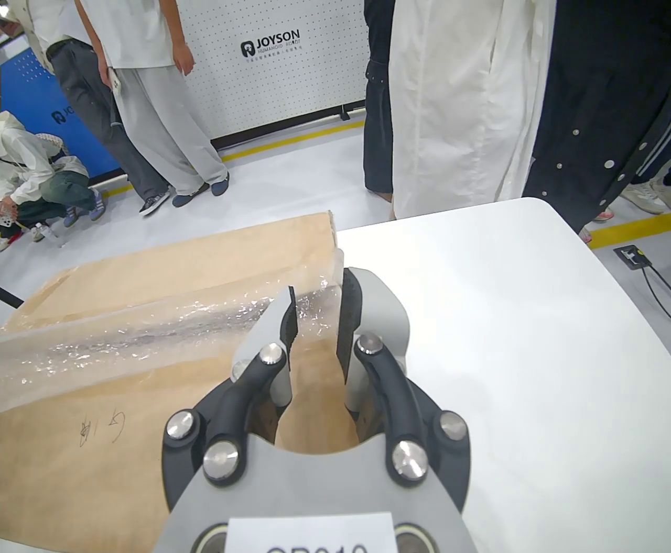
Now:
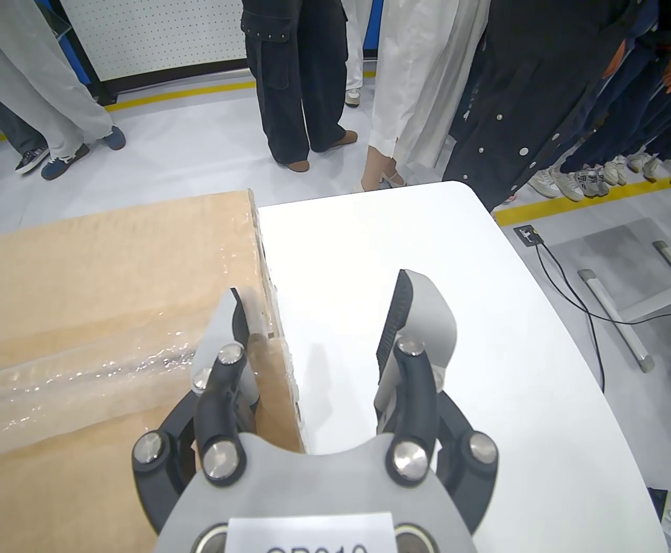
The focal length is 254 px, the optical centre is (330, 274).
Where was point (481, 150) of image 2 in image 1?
[559, 165]
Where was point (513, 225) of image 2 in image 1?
[613, 246]
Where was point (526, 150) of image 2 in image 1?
[611, 162]
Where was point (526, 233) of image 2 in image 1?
[629, 255]
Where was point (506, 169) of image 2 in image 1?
[591, 184]
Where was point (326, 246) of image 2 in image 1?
[399, 262]
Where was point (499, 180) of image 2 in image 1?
[585, 195]
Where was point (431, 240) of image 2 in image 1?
[505, 255]
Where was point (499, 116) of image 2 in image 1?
[575, 131]
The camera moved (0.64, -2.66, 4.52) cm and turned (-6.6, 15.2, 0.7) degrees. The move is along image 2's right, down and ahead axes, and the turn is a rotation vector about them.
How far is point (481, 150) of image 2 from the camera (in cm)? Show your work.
Same point in image 1: (559, 165)
Lens distortion: too large to triangulate
Depth by eye ≈ 65.4 cm
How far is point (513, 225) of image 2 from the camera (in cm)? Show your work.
Same point in image 1: (613, 246)
Lens distortion: too large to triangulate
Depth by eye ≈ 128.6 cm
